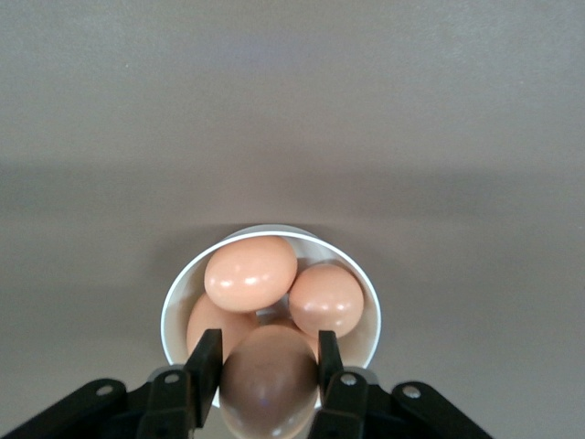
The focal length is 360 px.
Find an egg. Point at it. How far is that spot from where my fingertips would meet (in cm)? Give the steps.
Where the fingertips would meet: pixel (271, 349), depth ≈ 16.4 cm
Egg: pixel (250, 272), depth ≈ 17.7 cm
Ahead = object depth − fingertip depth = 17.7 − 16.4 = 1.3 cm
Right of the fingertips ≈ -1.1 cm
Down from the fingertips ≈ -3.4 cm
Distance = √(ahead² + right² + down²) = √(1.3² + (-1.1)² + (-3.4)²) = 3.8 cm
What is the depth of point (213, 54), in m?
0.188
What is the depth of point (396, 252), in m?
0.232
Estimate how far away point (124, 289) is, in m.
0.226
